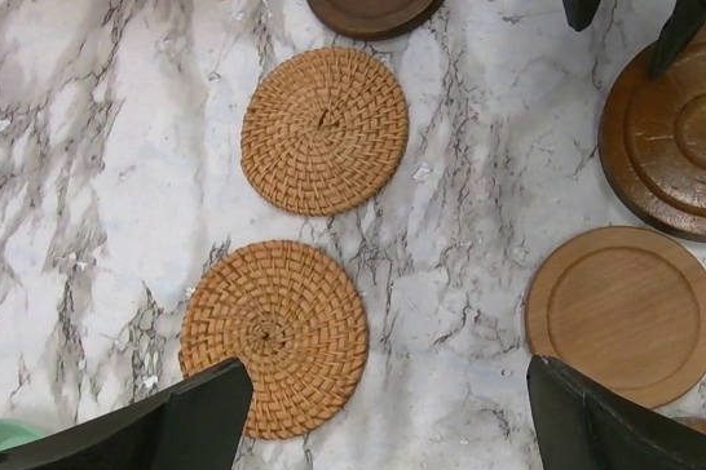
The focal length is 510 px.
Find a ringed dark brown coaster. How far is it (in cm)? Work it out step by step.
Pixel: (360, 14)
Edge pixels: (316, 14), (432, 14)
Apparent size = 432 - 316 = 116 px
True size ≈ 6.7 cm
Distance = focal length * true size / apparent size = 510 * 6.7 / 116 = 29.5 cm
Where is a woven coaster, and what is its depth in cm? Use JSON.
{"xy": [276, 306], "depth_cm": 27.3}
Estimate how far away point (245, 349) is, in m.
0.273
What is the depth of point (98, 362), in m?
0.293
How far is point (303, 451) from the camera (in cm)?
26.6
